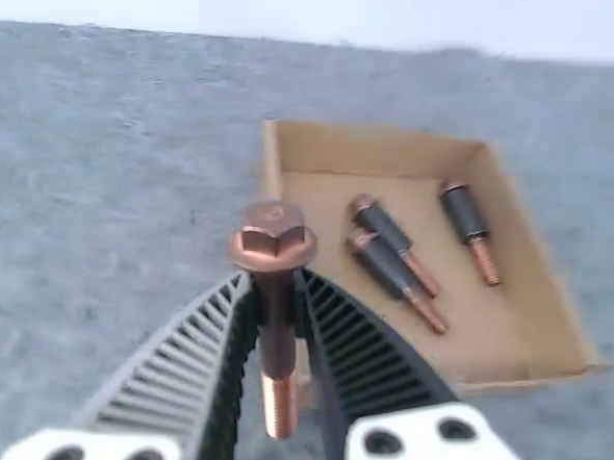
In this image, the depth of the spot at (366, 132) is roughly 12in.
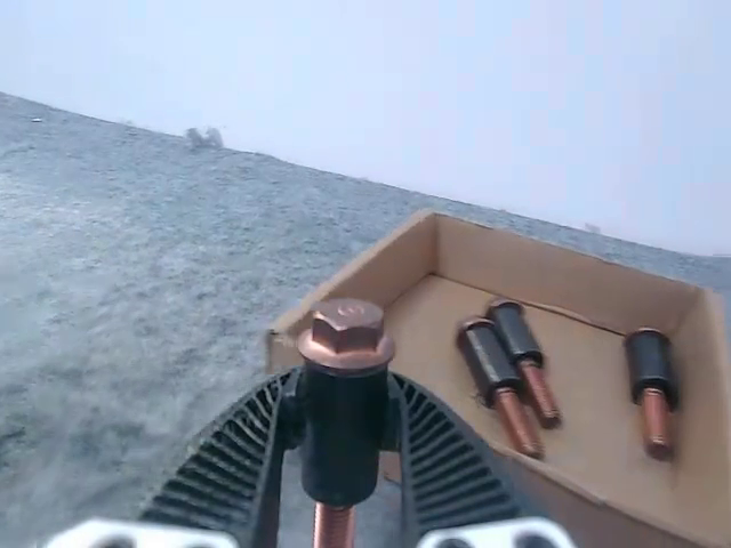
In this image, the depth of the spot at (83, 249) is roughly 14in.
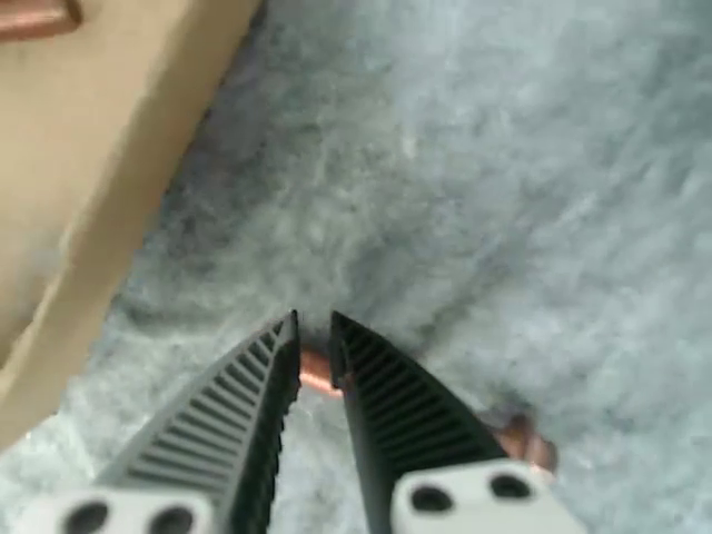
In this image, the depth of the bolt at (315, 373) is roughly 5in.
